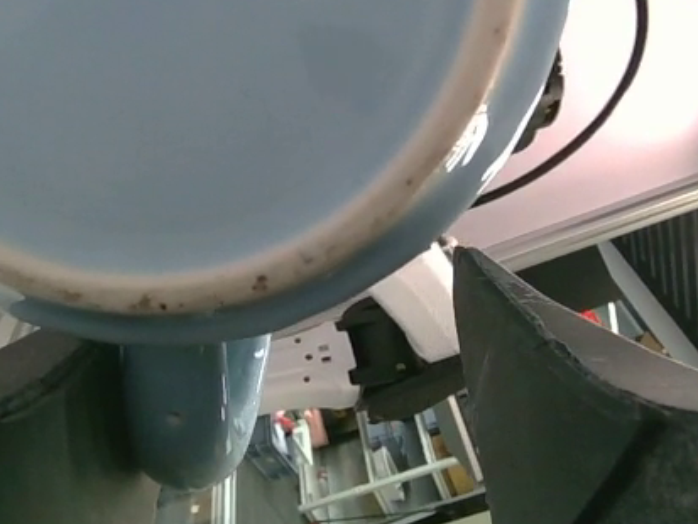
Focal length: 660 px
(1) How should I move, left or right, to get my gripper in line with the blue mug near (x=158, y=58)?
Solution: Left
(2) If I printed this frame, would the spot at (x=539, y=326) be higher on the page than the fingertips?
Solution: No
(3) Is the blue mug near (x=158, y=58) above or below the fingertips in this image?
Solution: Above
